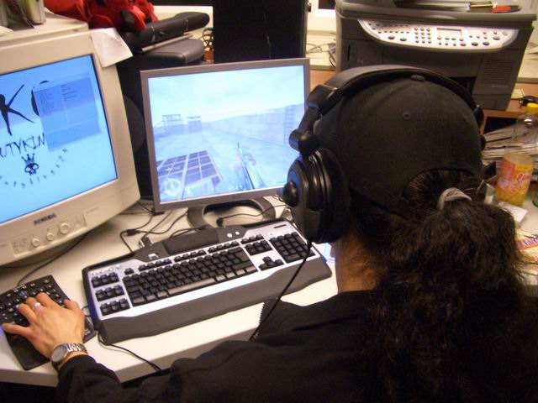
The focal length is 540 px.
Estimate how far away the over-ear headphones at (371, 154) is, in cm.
60.2
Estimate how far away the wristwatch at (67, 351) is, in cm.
95.8
